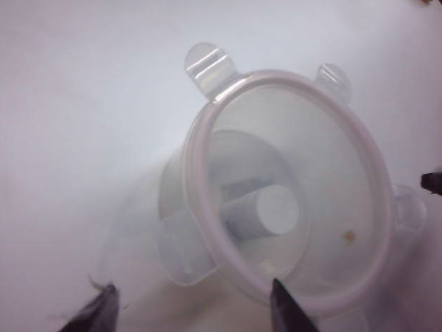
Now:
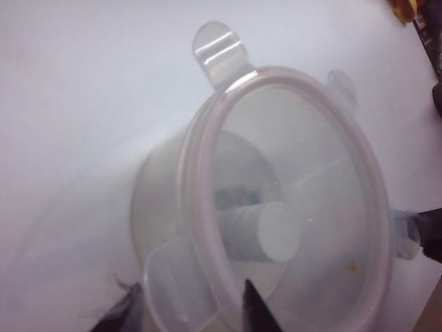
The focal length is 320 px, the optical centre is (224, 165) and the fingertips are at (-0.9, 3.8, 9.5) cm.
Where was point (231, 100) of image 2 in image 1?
[220, 105]
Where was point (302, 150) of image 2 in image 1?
[307, 140]
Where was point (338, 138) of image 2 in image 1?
[335, 124]
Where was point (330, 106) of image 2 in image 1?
[321, 97]
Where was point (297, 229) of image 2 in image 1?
[295, 206]
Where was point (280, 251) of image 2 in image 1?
[281, 225]
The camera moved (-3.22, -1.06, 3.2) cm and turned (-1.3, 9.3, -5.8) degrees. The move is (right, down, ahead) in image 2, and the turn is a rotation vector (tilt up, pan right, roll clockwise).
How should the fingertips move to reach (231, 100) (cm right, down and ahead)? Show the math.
Same point in image 1: (220, 105)
Lens distortion: small
With the camera's turn undone = (220, 105) rotated by (1.3, -9.3, 5.8) degrees = (174, 94)
Shift in x = 174 - 231 = -57 px
Pixels from centre = 174 - 224 = -50 px
Depth = (focal length * move right - pixels from centre * move ahead) / shift = (320 * (-3.22) - (-50) * 3.2) / (-57) = (-1030.4 - (-160)) / (-57) = -870.4 / (-57) = 15.3 cm
Right of the camera = (x - centre x) * depth / focal length = (231 - 224) * 15.3 / 320 = 0.3 cm
Down from the camera = (y - centre y) * depth / focal length = (100 - 165) * 15.3 / 320 = -3.1 cm
From the fingertips = (right, down, depth) - fingertips = (0.3, -3.1, 15.3) - (-0.9, 3.8, 9.5) = (1.2, -6.9, 5.8) cm
Between the fingers? no
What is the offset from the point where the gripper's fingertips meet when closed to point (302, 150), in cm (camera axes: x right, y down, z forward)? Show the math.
Same point in image 1: (307, 140)
Lens distortion: small
With the camera's turn undone = (307, 140) rotated by (1.3, -9.3, 5.8) degrees = (256, 139)
Shift in x = 256 - 302 = -46 px
Pixels from centre = 256 - 224 = 32 px
Depth = (focal length * move right - pixels from centre * move ahead) / shift = (320 * (-3.22) - 32 * 3.2) / (-46) = (-1030.4 - 102.4) / (-46) = -1132.8 / (-46) = 24.6 cm
Right of the camera = (x - centre x) * depth / focal length = (302 - 224) * 24.6 / 320 = 6.0 cm
Down from the camera = (y - centre y) * depth / focal length = (150 - 165) * 24.6 / 320 = -1.2 cm
From the fingertips = (right, down, depth) - fingertips = (6.0, -1.2, 24.6) - (-0.9, 3.8, 9.5) = (6.9, -5.0, 15.1) cm
Between the fingers? no
